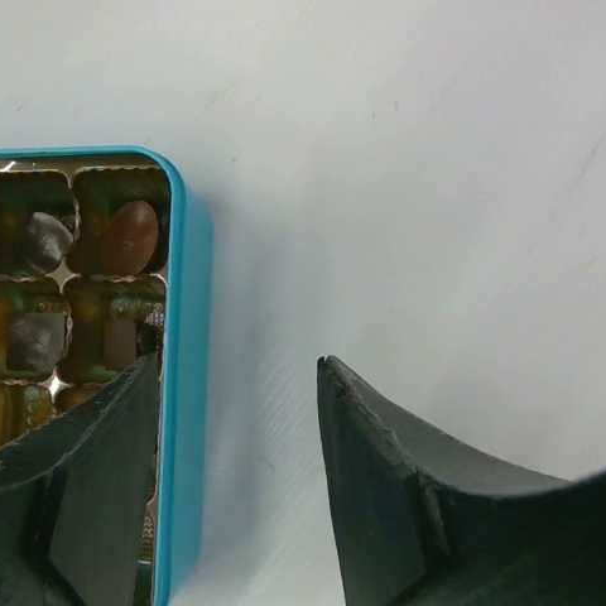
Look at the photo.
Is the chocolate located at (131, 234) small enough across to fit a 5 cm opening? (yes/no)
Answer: Yes.
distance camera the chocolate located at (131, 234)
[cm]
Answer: 23 cm, roughly.
